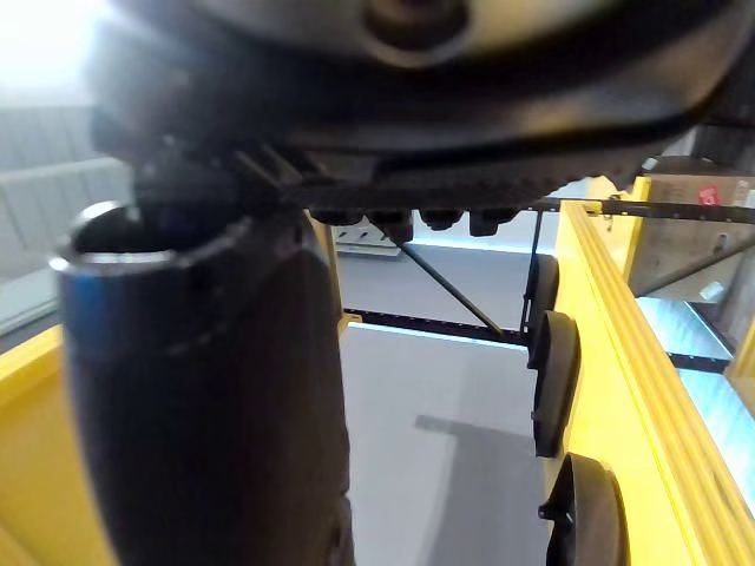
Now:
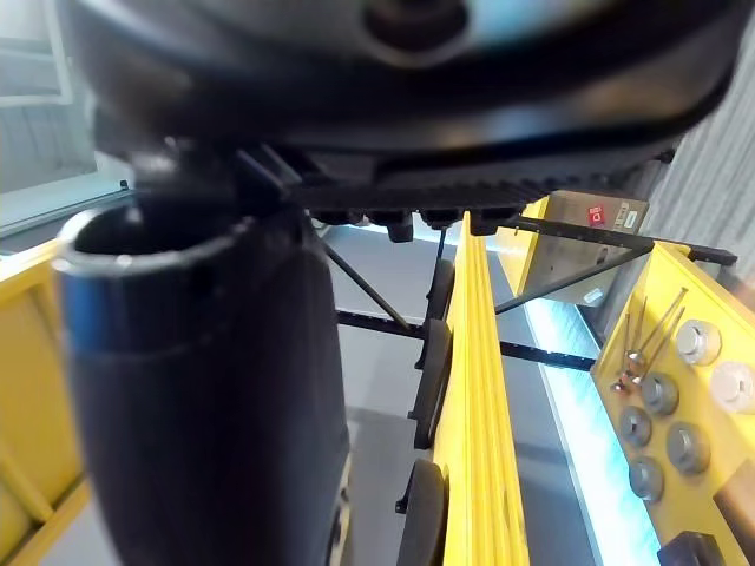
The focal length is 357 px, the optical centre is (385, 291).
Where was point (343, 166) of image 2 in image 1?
on the gripper
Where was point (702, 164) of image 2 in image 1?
out of view
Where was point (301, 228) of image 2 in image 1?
on the gripper
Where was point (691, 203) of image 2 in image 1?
out of view
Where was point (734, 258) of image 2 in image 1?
out of view
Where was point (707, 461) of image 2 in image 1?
out of view
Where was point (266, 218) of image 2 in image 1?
on the gripper
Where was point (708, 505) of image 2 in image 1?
out of view
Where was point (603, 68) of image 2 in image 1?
on the gripper
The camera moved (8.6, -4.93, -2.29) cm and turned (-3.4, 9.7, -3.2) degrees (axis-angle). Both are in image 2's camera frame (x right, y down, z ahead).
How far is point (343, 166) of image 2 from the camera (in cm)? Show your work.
Match in image 1: it moves with the camera, so can't triangulate
Depth by eye ≈ 6.1 cm
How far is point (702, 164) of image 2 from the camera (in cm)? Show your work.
Match in image 1: out of view, so can't triangulate
Depth by eye ≈ 122.0 cm
